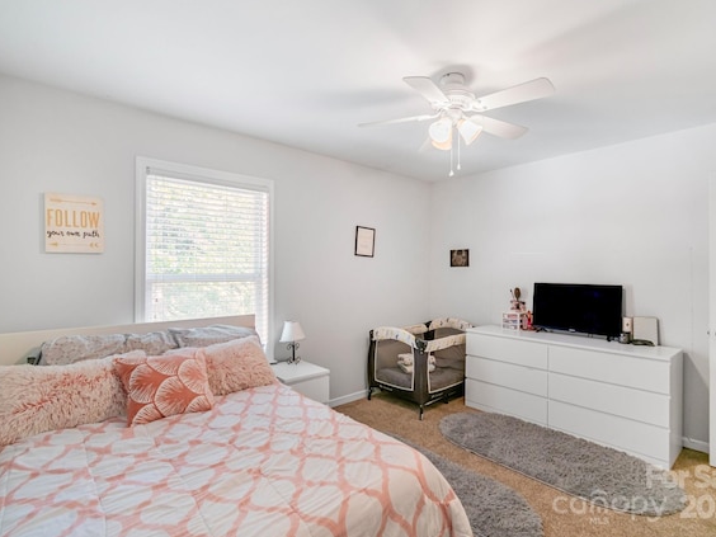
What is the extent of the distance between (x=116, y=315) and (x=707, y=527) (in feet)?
12.2

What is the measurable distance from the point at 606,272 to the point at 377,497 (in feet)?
9.92

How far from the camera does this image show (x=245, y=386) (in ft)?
7.85

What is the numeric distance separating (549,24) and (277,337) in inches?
114

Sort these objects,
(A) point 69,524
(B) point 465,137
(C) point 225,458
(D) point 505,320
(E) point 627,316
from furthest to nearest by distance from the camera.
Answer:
1. (D) point 505,320
2. (E) point 627,316
3. (B) point 465,137
4. (C) point 225,458
5. (A) point 69,524

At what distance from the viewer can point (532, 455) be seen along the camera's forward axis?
8.87 ft

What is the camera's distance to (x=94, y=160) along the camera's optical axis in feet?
8.36

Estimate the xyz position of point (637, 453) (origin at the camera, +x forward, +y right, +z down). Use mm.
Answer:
(2687, 2049, 1355)

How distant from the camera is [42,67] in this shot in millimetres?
2189

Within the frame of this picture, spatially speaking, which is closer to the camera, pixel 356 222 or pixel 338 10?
pixel 338 10

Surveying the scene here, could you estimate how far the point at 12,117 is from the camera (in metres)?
2.30

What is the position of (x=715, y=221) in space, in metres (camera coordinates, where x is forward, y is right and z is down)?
(2.57, 2.52, -0.33)

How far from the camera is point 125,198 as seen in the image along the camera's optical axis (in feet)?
8.71

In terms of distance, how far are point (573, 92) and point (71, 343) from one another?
3.35m

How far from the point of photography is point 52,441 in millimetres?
1716

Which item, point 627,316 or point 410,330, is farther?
point 410,330

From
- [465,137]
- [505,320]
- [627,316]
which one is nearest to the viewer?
[465,137]

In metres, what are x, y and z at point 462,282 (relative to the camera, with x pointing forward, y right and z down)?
(4.42, 1.24, 0.17)

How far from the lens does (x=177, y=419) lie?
1964mm

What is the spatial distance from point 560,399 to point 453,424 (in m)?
0.92

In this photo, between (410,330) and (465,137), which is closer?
(465,137)

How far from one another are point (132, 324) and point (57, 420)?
0.83 m

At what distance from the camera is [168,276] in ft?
9.33
